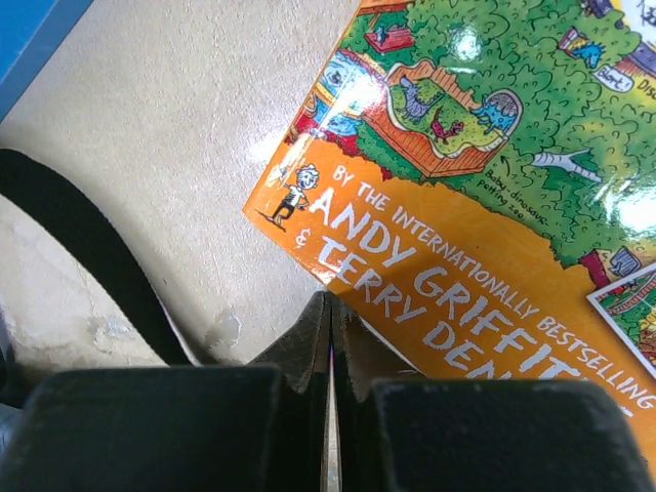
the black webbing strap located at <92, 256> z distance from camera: 174 mm.
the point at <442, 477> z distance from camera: 29 mm.
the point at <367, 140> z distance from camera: 105 mm.
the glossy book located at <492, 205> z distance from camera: 100 mm.
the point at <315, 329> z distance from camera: 103 mm.
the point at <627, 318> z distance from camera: 97 mm.
